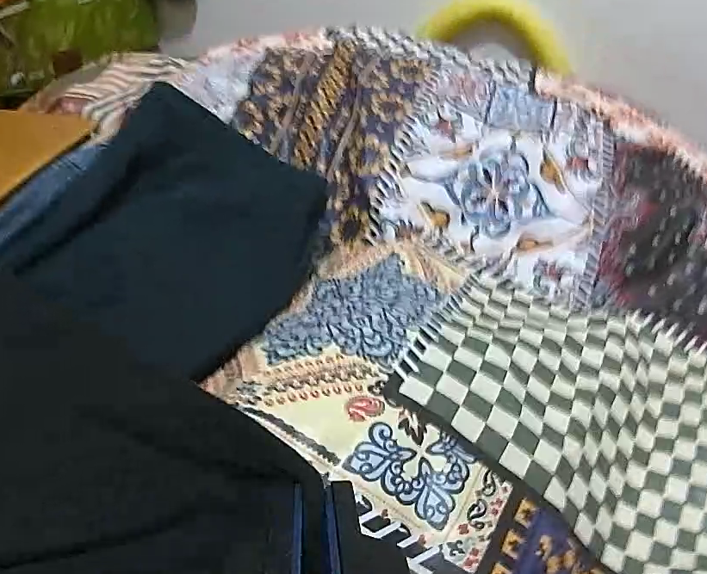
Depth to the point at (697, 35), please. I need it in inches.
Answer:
36.6
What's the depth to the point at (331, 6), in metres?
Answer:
1.262
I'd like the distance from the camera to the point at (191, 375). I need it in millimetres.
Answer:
295
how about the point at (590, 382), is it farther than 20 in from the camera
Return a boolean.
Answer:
false
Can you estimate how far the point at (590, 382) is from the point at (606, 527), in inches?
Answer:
3.5
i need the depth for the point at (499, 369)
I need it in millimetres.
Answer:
278
